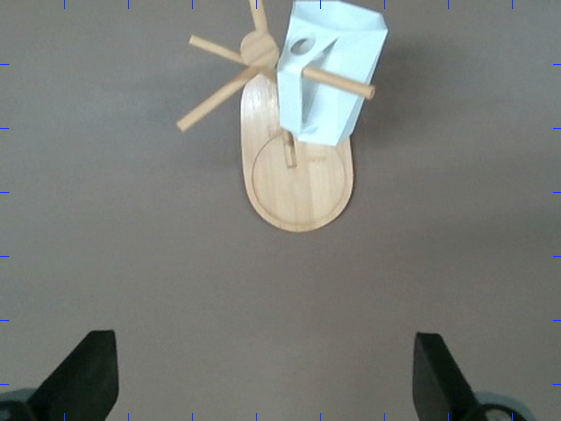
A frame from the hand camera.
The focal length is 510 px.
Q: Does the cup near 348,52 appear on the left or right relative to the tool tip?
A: right
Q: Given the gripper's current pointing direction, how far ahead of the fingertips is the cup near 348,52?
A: around 23.6 centimeters
